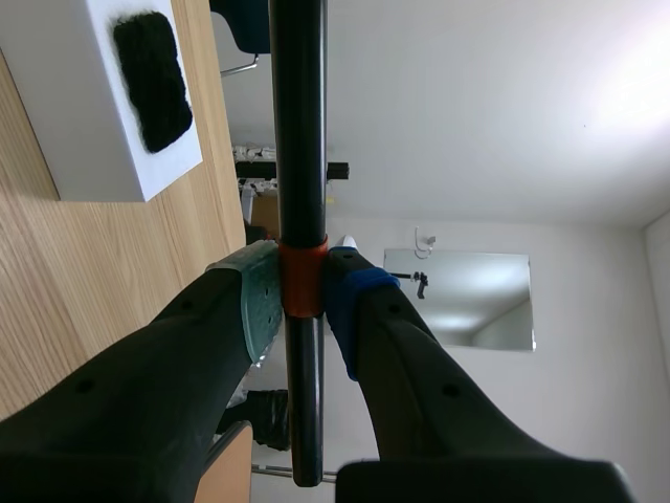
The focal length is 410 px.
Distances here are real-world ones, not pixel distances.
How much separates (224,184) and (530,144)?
179.6cm

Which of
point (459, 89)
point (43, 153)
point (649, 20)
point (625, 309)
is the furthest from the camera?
point (625, 309)

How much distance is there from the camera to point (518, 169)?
2212 millimetres

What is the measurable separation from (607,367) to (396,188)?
171.1cm

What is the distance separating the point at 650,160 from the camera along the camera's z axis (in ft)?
6.712

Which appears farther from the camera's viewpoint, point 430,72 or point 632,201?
point 632,201

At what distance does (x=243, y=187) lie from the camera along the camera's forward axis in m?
2.305

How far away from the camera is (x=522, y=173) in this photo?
7.391ft

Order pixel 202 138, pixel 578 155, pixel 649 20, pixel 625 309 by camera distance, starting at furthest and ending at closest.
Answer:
pixel 625 309 > pixel 578 155 > pixel 649 20 > pixel 202 138

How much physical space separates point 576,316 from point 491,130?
4.753 feet

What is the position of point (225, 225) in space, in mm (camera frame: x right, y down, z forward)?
(-191, -39, 675)

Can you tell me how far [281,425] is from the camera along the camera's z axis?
2254 mm

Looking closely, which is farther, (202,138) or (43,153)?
(202,138)

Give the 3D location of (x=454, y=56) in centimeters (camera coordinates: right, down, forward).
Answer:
(43.1, -73.6, 154.9)

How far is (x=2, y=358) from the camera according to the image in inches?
11.56

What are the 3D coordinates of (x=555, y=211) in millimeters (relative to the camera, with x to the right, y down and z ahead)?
(1374, -245, 2618)

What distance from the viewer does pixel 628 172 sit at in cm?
214.9

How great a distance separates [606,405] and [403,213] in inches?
67.24

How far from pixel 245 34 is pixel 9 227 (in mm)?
820

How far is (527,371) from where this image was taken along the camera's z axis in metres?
2.536

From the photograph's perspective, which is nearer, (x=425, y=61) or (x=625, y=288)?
(x=425, y=61)

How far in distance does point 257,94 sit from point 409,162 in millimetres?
897

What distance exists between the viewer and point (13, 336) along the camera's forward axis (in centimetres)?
30.1
